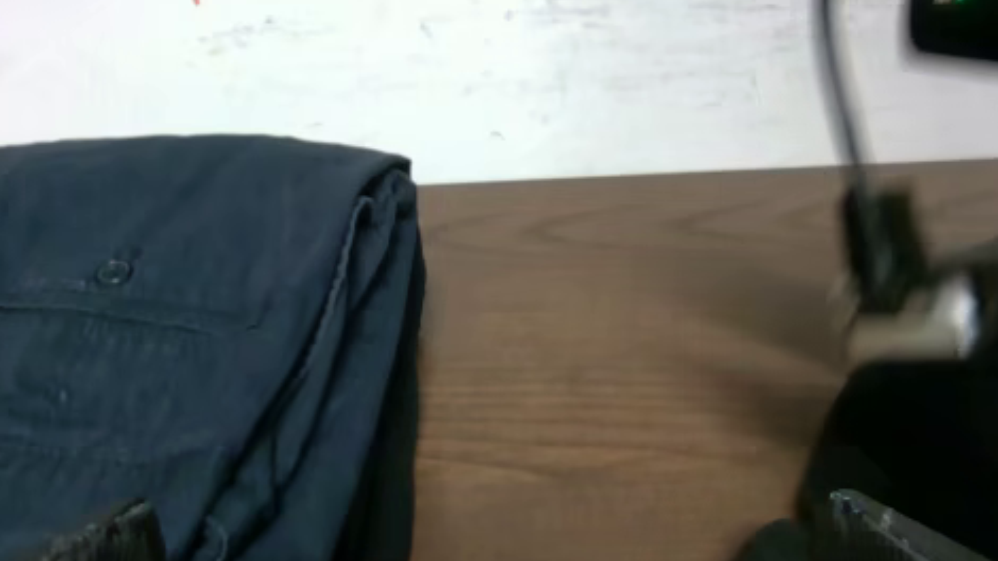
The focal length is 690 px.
The off-center distance of the fabric near x=109, y=319 from the gripper centerline is 0.149 m to the left.
